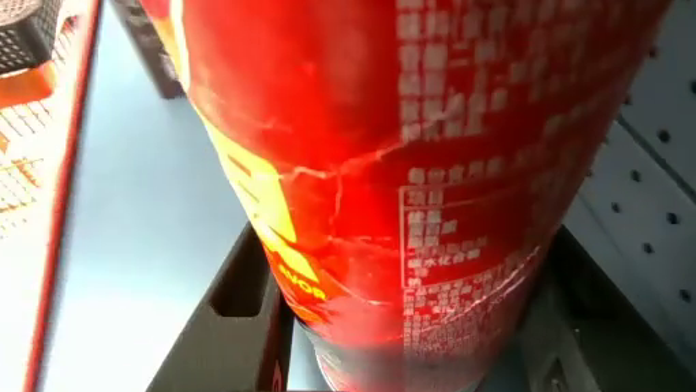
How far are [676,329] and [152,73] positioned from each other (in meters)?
0.351

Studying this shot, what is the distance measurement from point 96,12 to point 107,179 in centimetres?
22.0

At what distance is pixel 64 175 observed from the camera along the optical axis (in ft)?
1.009

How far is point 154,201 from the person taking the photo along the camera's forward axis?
291mm

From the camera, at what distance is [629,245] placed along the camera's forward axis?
0.217 meters

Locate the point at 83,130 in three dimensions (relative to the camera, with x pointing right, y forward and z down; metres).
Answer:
(-0.194, 0.336, -0.048)

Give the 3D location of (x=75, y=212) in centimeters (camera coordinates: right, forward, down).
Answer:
(-17.2, 28.9, 1.0)

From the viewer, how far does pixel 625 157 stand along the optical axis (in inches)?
8.13

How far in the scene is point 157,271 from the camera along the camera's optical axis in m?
0.260

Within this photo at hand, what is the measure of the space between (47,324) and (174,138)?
14.1 centimetres

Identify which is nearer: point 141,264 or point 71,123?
point 141,264

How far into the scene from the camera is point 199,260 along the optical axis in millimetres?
263

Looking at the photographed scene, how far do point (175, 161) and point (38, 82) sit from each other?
46.6 centimetres

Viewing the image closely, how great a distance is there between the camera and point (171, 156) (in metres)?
0.315

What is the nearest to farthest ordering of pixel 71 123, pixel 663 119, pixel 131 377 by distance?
pixel 663 119
pixel 131 377
pixel 71 123

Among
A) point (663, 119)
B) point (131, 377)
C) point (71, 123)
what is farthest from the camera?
point (71, 123)

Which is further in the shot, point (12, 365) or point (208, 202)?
point (208, 202)

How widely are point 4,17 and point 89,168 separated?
42.4cm

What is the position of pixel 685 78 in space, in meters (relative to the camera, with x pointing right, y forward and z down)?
(0.132, 0.165, -0.046)

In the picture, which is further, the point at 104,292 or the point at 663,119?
the point at 104,292

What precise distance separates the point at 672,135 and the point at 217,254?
236 mm

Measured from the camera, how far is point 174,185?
0.299 meters

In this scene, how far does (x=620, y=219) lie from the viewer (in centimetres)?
22.0
